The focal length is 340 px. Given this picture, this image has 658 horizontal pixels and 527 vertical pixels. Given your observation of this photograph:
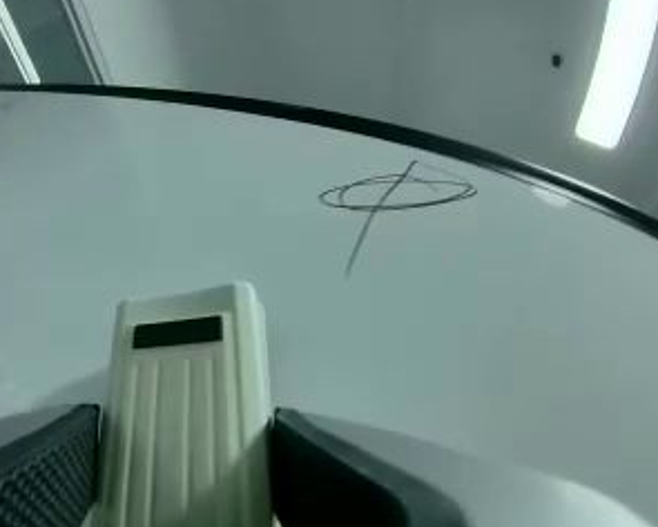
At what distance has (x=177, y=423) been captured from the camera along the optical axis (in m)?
0.09

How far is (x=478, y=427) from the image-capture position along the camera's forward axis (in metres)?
0.13

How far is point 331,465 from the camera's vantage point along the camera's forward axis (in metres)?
0.07

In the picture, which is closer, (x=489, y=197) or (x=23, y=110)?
(x=489, y=197)

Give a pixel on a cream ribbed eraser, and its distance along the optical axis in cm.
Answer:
[186,458], 8.1 cm

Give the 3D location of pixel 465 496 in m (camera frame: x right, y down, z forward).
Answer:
(0.056, 0.084, 0.118)

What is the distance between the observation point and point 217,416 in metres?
0.09

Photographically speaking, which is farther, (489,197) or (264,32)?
(264,32)

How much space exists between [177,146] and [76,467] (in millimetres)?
231

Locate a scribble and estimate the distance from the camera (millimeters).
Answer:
[400, 195], 212 millimeters

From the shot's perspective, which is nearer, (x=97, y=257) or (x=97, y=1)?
(x=97, y=257)

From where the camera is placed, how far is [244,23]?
1.88 meters

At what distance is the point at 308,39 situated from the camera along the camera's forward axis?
1994mm

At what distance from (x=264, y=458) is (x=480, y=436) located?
8.8 cm

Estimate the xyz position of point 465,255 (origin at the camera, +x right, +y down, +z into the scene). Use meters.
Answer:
(0.072, -0.004, 0.186)

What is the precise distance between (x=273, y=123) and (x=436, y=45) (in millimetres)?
2060

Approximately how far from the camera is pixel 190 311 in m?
0.10

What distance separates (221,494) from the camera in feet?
0.25

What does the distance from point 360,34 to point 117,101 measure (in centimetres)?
205.9
